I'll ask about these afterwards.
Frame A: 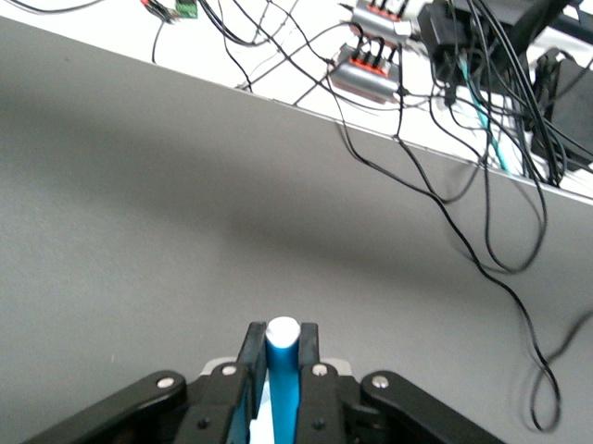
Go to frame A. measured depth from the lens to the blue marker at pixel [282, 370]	14.8 cm
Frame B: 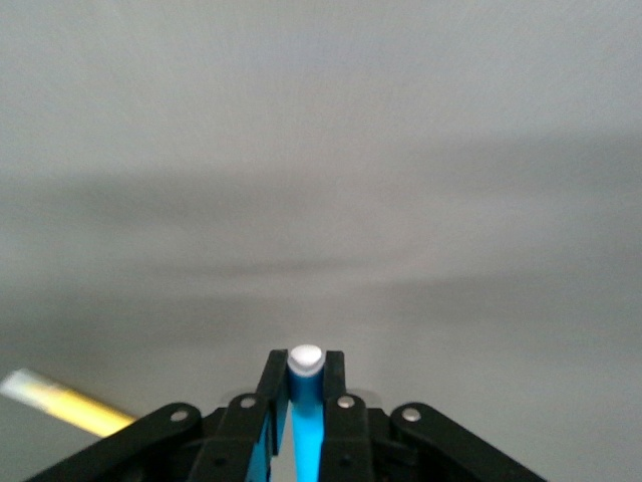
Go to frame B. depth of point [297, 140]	21.5 cm
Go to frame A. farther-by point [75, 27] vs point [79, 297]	10.6 cm
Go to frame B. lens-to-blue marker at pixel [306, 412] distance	15.1 cm
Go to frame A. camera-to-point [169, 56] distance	47.2 cm
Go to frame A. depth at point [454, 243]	45.7 cm
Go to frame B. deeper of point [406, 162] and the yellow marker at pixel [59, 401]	the yellow marker at pixel [59, 401]
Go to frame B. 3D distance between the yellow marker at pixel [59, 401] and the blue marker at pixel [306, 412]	22.0 cm
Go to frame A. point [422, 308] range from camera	42.0 cm
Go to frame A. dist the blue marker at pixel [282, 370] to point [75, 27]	52.7 cm
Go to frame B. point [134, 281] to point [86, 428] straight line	12.3 cm
